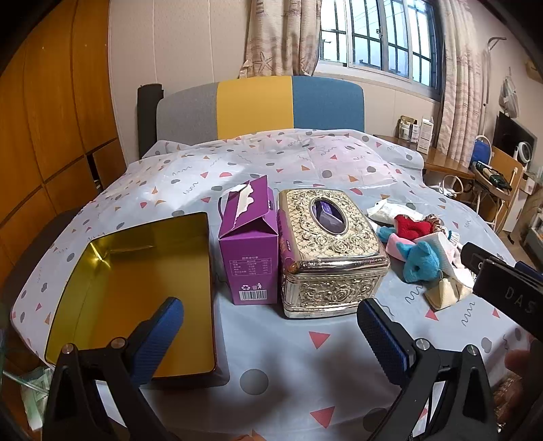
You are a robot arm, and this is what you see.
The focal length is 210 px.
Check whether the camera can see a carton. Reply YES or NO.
YES
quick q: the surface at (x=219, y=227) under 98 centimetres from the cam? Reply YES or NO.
YES
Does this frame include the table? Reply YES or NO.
YES
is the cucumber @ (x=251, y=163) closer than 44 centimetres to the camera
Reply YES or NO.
not in view
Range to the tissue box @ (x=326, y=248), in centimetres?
20.8 centimetres
